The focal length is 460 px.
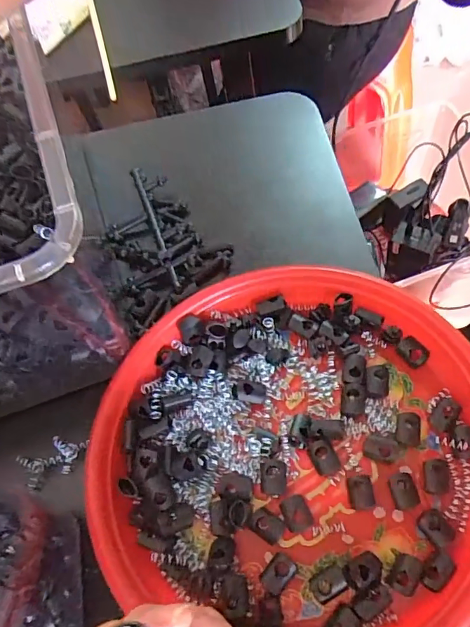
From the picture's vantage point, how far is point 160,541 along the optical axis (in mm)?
252

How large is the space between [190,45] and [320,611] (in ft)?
1.604

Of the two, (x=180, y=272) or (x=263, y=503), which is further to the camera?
(x=180, y=272)

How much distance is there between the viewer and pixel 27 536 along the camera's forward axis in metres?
0.220

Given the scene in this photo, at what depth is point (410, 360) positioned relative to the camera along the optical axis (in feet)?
0.937

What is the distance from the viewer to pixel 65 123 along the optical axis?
0.526 m

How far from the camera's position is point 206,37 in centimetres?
46.9

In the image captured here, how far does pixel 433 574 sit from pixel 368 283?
177 mm

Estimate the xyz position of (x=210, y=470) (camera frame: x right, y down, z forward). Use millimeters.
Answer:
(-15, 96, 269)

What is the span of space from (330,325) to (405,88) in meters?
0.874

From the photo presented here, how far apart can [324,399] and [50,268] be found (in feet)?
0.571

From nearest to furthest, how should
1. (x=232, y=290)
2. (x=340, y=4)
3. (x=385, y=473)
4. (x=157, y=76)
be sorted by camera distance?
(x=385, y=473) < (x=232, y=290) < (x=157, y=76) < (x=340, y=4)

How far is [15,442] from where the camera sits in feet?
1.037

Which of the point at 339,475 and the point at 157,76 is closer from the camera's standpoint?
the point at 339,475

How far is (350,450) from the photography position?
0.264m

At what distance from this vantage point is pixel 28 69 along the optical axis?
0.767ft

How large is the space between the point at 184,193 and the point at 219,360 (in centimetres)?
26.8

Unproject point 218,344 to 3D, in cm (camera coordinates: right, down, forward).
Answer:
(-1.0, 2.2, 30.7)

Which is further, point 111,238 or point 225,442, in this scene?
point 111,238

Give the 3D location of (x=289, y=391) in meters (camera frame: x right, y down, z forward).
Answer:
(0.036, 0.052, 0.290)

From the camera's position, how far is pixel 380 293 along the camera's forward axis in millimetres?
293

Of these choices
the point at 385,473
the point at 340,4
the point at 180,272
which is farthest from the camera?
the point at 340,4

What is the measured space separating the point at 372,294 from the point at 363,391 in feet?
0.215
